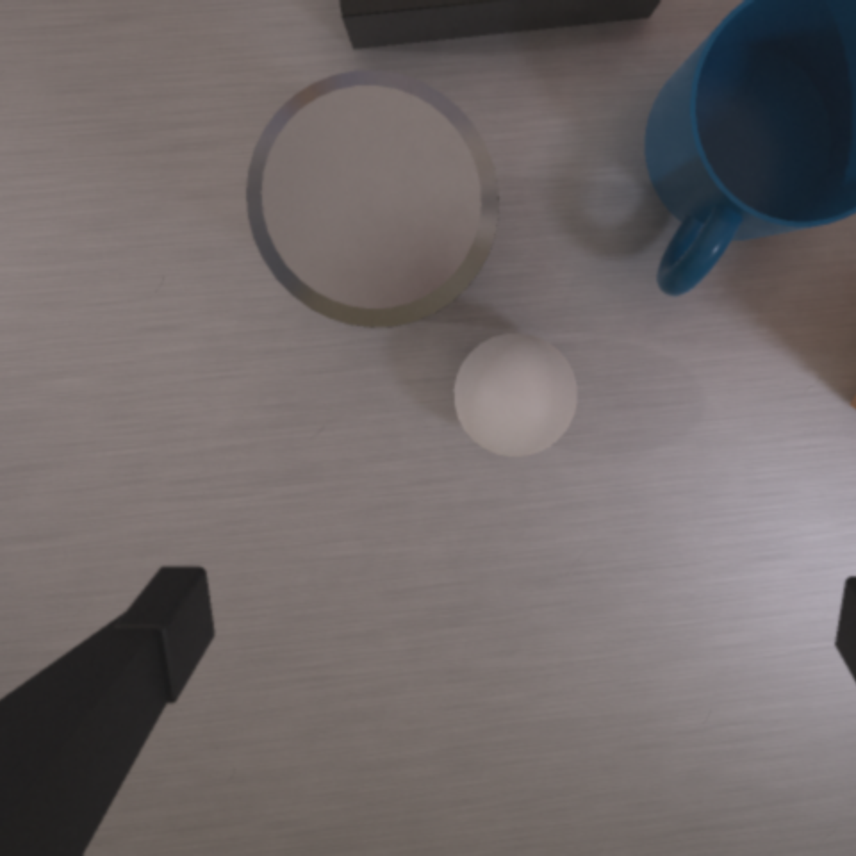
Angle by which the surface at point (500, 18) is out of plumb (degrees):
0
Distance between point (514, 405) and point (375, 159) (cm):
11.6
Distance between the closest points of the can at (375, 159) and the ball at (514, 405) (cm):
1.7
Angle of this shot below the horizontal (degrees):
82
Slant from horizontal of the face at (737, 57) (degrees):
0
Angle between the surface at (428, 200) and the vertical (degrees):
90
